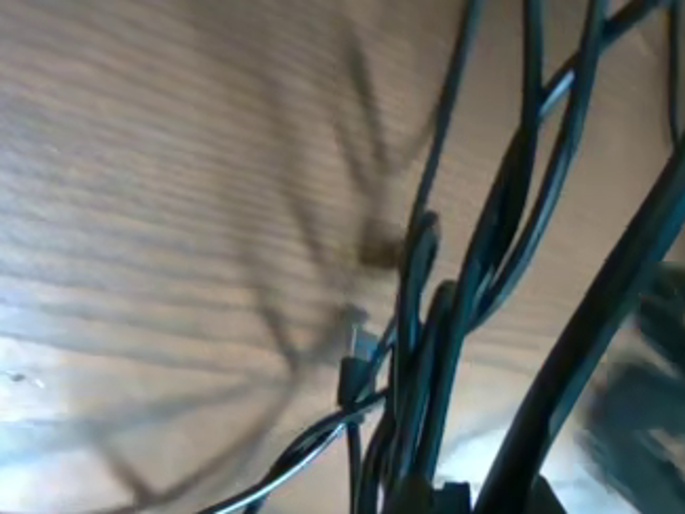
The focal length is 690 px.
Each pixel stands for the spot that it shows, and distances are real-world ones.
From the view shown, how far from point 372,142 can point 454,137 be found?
0.040m

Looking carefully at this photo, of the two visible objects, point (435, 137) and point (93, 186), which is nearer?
point (93, 186)

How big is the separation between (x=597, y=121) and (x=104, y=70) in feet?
0.733

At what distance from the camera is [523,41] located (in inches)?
10.30

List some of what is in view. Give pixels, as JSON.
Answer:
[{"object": "black cable", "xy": [643, 251]}]

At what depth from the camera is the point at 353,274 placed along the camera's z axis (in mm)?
261

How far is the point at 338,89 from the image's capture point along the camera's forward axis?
23.3cm

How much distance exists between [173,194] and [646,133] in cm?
25.4

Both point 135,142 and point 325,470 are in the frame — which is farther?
point 325,470

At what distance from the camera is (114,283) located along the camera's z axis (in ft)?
0.695

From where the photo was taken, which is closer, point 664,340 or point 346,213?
point 664,340

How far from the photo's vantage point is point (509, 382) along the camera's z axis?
34.0 centimetres

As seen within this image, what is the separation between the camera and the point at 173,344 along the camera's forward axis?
0.228m

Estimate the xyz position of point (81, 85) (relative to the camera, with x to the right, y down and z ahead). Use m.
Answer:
(-0.065, -0.044, 0.191)

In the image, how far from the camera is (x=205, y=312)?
0.231 meters

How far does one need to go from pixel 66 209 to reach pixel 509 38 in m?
0.172

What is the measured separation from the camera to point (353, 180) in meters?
0.248

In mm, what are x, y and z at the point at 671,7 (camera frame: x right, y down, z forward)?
(166, -128, 325)
